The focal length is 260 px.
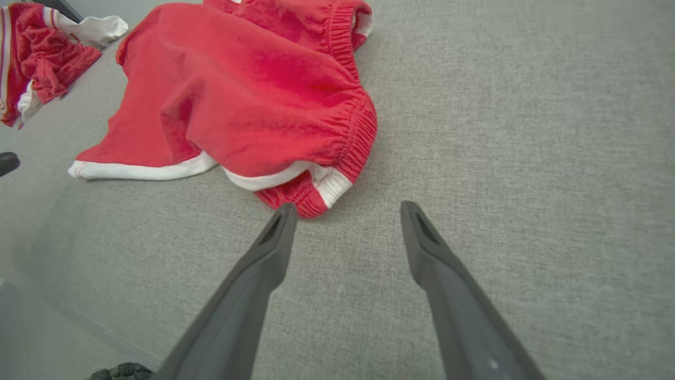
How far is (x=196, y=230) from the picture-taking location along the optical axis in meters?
0.18

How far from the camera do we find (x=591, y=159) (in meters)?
0.13

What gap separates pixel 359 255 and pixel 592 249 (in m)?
0.10

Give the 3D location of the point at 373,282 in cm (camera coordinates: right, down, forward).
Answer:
(1.9, 4.8, 13.3)

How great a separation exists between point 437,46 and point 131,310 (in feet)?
0.95

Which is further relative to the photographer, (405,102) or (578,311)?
(405,102)

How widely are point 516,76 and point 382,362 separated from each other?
182 millimetres

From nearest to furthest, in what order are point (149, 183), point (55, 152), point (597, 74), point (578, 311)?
point (578, 311) < point (597, 74) < point (149, 183) < point (55, 152)

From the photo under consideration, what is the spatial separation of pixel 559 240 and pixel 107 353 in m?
0.28

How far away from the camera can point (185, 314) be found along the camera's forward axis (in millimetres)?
161

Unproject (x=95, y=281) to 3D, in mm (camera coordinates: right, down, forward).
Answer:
(-191, 73, 197)

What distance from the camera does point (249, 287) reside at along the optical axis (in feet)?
0.23

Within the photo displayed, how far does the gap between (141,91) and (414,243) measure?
26.9 centimetres

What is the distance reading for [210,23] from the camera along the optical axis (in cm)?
19.8

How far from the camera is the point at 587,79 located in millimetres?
147

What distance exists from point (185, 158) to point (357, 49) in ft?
0.53

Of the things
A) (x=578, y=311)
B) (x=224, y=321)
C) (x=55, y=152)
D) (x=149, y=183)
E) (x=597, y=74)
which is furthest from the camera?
(x=55, y=152)

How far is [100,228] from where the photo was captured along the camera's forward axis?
21.5 cm

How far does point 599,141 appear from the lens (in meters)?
0.13

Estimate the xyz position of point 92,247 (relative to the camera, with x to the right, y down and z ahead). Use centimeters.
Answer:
(-20.7, 4.9, 21.2)

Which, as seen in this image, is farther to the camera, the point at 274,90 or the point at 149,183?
the point at 149,183

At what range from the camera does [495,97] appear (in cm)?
15.7

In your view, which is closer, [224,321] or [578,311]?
[224,321]
